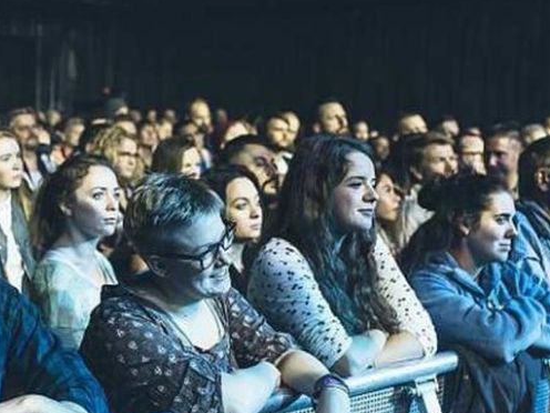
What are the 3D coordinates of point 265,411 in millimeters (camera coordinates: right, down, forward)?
(-24, 494, 2713)

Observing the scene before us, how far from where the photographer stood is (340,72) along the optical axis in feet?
59.1

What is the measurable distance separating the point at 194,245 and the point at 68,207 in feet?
4.63

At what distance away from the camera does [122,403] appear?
2635mm

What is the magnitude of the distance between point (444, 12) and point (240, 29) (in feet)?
13.4

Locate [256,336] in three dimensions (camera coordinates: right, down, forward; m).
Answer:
(-0.05, 0.34, 2.97)

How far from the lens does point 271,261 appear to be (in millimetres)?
3278

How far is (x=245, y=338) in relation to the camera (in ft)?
9.72

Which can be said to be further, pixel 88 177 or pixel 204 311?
pixel 88 177

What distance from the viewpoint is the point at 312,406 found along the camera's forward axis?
285 centimetres

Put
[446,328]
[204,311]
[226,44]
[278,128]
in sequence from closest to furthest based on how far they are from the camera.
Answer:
[204,311] → [446,328] → [278,128] → [226,44]

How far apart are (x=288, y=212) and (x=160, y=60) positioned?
17.3 metres

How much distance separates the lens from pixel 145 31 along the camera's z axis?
2056cm

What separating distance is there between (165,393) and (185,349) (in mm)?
189

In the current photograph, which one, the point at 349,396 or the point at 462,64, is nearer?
the point at 349,396

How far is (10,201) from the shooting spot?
4.84 m

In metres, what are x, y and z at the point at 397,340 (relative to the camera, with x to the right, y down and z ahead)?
(0.35, 0.39, 3.28)

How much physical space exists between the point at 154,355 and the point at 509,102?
46.5ft

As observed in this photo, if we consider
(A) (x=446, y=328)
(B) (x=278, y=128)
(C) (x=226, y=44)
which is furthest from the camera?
(C) (x=226, y=44)

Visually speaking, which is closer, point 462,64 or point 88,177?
point 88,177

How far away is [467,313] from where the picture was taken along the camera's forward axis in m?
3.50

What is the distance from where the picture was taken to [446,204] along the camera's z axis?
3778mm

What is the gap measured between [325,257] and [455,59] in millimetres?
13649
